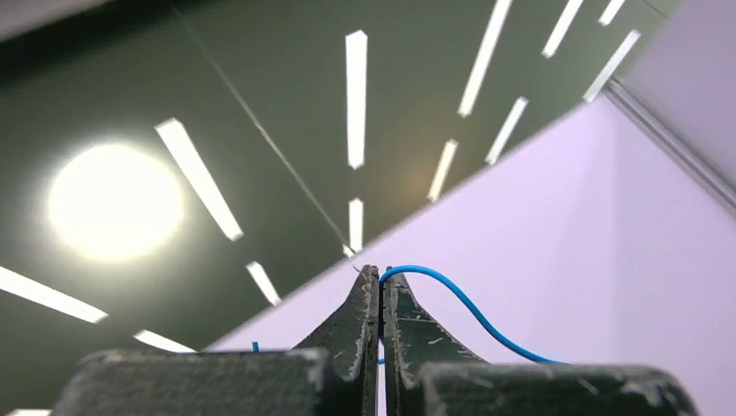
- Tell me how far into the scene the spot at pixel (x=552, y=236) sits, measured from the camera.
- Approximately 792 millimeters.
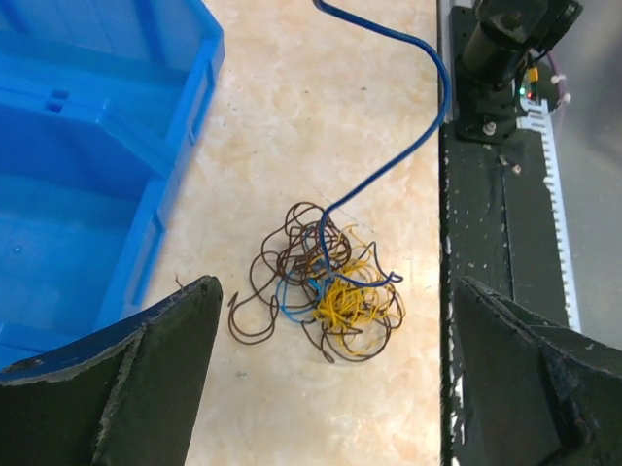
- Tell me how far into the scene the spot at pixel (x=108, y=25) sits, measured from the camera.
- Approximately 399 millimeters.
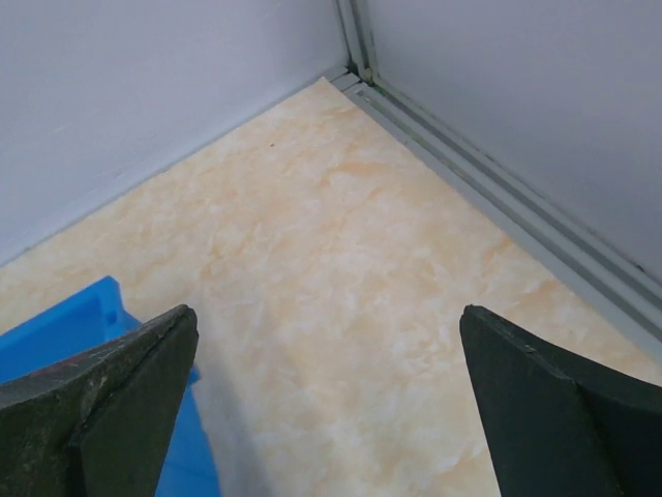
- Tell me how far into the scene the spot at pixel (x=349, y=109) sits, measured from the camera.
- Approximately 524 millimeters.
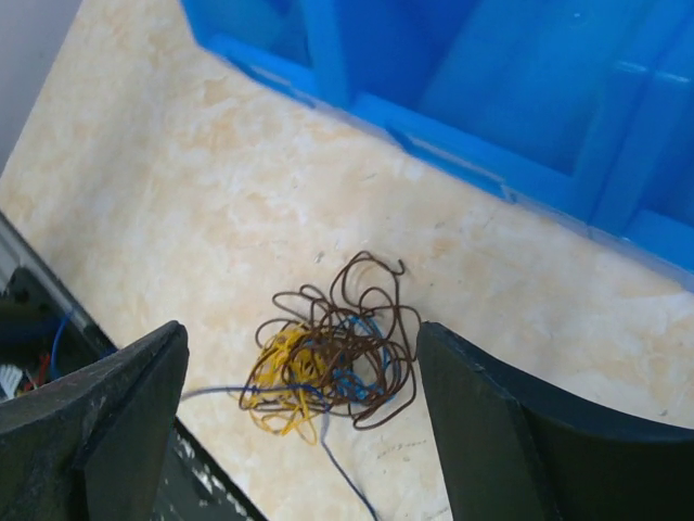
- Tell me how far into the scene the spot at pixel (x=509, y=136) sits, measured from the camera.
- Approximately 276 millimeters.
